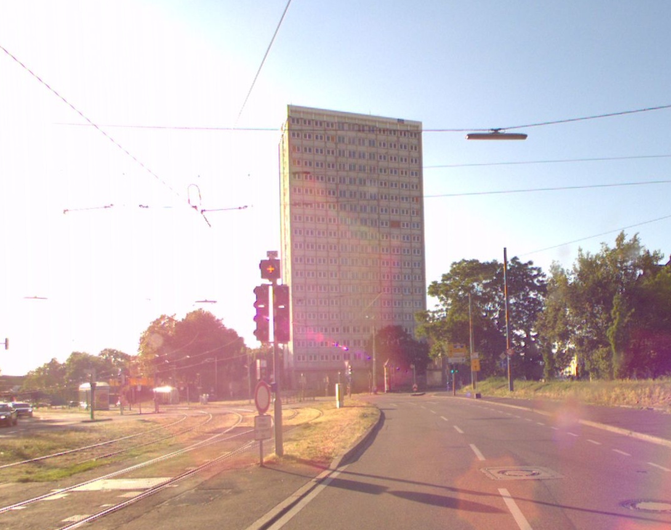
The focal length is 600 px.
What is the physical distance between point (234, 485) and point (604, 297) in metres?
39.2

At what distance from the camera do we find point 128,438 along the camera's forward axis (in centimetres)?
2072

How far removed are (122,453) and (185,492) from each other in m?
7.27

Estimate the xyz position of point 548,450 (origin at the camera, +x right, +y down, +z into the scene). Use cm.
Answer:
(453, 380, 1164)

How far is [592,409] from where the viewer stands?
23114 millimetres

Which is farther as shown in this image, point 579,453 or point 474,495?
point 579,453

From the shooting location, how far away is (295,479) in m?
9.38

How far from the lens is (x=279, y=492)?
329 inches

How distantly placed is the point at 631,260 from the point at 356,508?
45.3 metres

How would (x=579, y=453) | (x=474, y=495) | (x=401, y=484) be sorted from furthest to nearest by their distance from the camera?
(x=579, y=453) > (x=401, y=484) > (x=474, y=495)

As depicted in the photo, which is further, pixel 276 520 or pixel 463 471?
pixel 463 471

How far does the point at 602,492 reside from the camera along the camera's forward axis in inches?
285

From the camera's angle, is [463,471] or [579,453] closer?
[463,471]

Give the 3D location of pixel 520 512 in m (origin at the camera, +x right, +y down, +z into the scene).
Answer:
(2.17, 2.81, 6.36)

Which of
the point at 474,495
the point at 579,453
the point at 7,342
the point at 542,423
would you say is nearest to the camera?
the point at 474,495

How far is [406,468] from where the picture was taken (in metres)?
10.2

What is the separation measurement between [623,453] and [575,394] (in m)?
21.7

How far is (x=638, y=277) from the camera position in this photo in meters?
45.5

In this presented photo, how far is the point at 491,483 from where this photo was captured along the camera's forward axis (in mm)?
8181

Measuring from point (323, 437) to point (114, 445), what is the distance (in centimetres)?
646

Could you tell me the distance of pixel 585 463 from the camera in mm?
9774

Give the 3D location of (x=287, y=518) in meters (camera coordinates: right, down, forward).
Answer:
(-0.53, 2.87, 6.63)

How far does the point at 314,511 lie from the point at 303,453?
5408 mm
